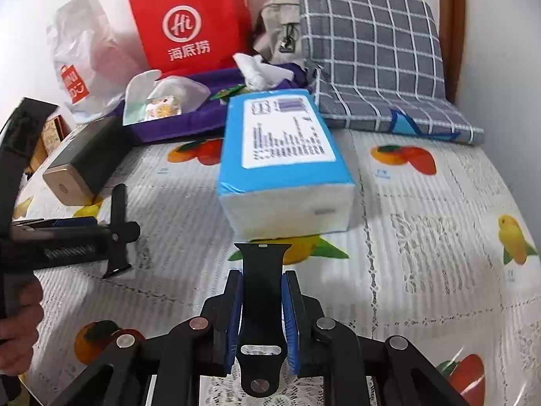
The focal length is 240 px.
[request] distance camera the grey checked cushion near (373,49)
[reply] The grey checked cushion near (373,49) sits about 30 centimetres away.
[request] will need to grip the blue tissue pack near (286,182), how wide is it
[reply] My estimate is 8 centimetres.
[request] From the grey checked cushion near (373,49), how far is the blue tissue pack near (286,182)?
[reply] About 35 centimetres.
